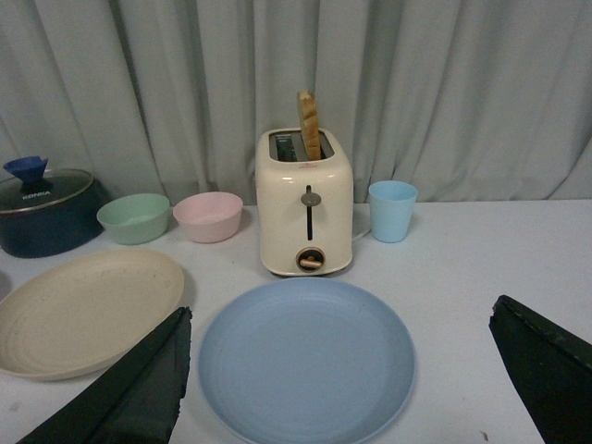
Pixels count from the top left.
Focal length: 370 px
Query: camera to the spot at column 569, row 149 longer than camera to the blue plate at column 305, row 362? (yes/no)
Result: yes
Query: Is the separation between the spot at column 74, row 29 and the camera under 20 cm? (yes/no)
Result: no
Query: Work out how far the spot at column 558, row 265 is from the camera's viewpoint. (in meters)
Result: Around 0.540 m.
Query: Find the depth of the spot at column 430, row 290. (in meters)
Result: Approximately 0.497 m.
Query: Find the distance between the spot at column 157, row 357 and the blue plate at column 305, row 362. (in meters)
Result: Approximately 0.332 m.
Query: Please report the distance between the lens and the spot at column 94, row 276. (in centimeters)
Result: Its depth is about 52.7 cm.
